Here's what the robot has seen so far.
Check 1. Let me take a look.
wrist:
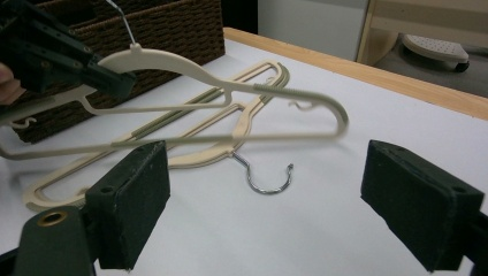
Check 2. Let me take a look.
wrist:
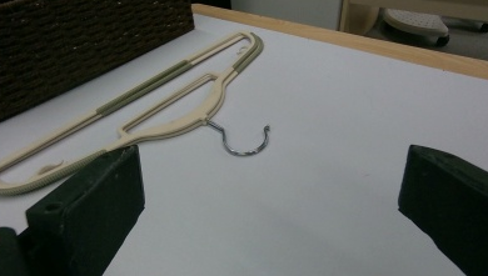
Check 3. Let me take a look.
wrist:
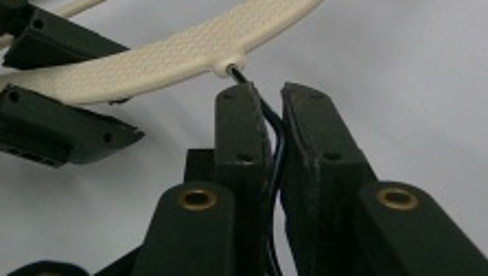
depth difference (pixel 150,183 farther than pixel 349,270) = 7.7 cm
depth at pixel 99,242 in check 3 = 15.1 cm
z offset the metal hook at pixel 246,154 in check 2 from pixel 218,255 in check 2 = 7.1 cm
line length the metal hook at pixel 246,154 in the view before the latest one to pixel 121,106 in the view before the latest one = 19.1 cm
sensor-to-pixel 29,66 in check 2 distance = 35.1 cm
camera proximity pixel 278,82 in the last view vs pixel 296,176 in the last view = Pixel 296,176 in the last view
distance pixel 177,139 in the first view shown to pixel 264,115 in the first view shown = 12.5 cm
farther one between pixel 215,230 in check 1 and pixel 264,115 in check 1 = Pixel 264,115 in check 1
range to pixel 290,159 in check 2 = 26.6 cm
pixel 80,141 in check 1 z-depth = 35.1 cm
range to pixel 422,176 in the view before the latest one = 8.3 cm
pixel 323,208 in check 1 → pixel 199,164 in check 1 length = 14.6 cm
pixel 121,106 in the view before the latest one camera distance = 35.4 cm
